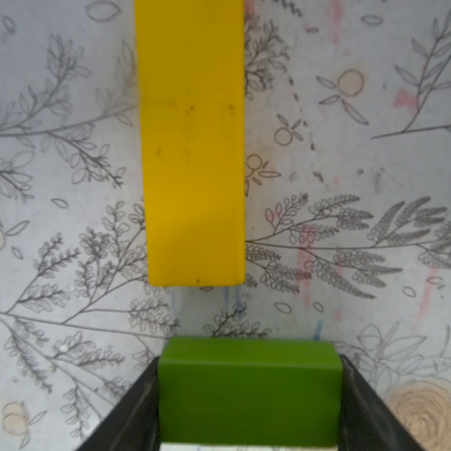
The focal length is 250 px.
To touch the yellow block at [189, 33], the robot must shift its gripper 1.7 centimeters to the left, 10.0 centimeters up and 2.0 centimeters forward.
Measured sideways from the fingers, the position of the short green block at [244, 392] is 0.2 centimeters to the left.
